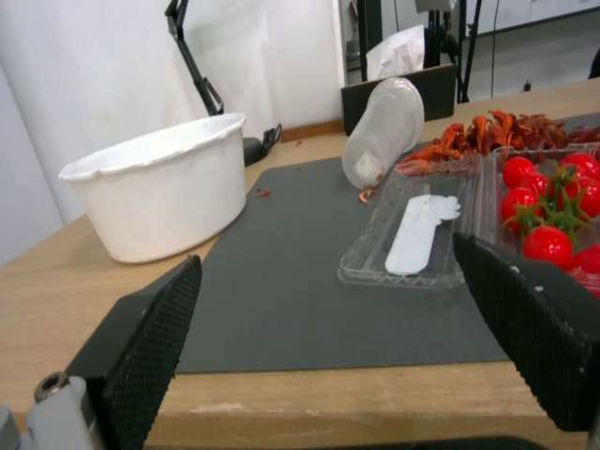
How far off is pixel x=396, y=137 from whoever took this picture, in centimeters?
42.9 centimeters.
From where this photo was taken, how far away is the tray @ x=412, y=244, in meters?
0.272 meters.
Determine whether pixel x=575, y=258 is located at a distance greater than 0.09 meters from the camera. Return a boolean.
True
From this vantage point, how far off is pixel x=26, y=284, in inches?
15.3 inches.
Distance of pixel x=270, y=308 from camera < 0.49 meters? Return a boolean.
True
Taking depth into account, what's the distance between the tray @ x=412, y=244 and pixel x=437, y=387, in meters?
0.121 meters.
